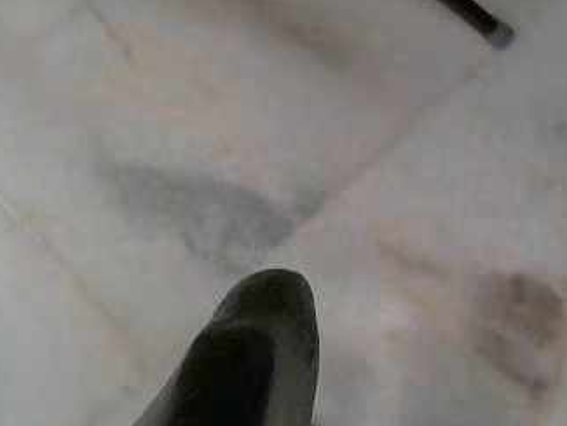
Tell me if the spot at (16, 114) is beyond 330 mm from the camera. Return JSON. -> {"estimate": true}
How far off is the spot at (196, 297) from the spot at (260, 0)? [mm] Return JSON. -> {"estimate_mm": 312}
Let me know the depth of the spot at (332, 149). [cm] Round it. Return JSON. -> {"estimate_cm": 70}
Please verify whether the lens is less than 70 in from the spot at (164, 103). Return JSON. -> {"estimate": true}
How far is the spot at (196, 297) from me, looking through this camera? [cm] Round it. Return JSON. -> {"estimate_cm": 68}
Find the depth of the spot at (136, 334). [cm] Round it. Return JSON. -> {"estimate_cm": 68}
